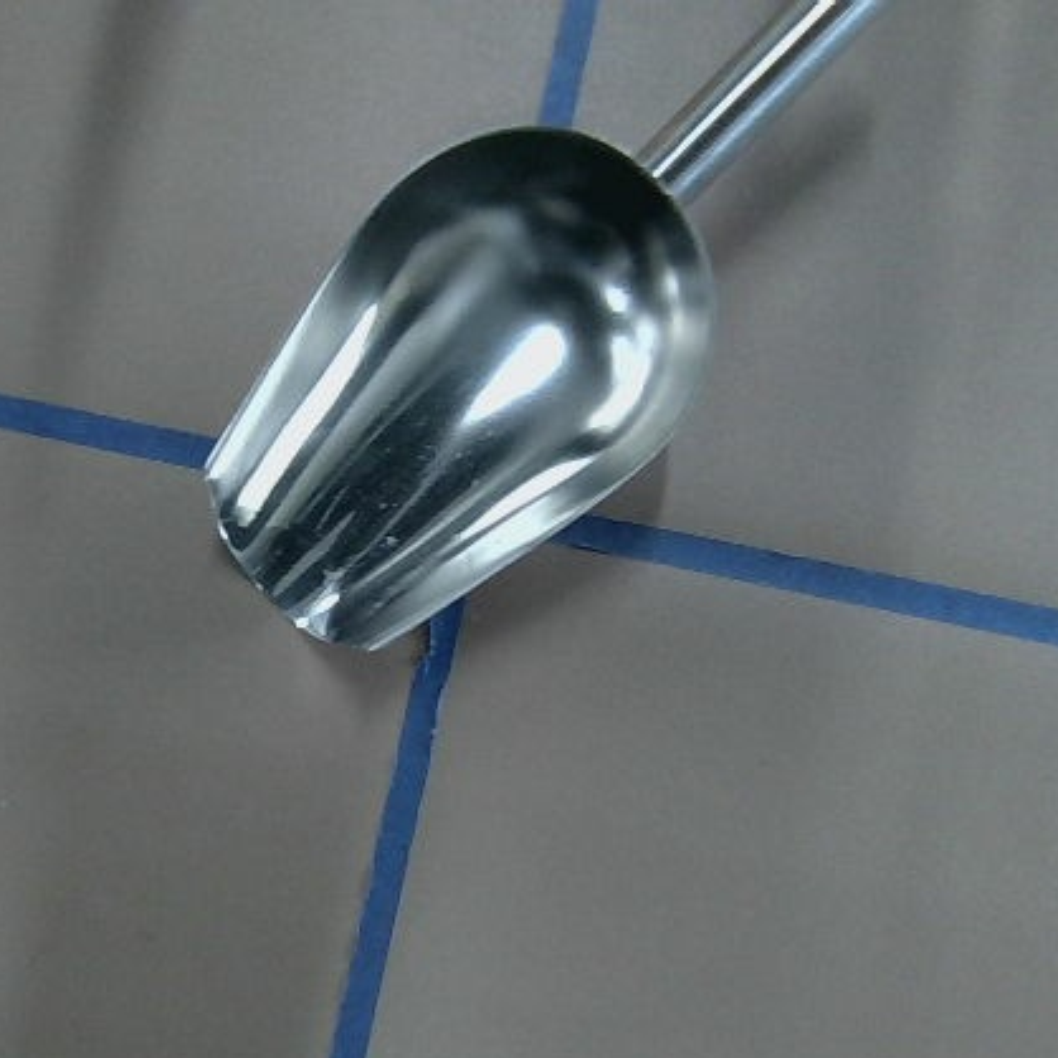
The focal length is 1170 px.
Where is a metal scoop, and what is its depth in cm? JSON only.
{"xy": [494, 355], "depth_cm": 31.2}
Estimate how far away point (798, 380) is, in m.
0.332
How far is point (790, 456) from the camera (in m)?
0.330
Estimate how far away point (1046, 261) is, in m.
0.330
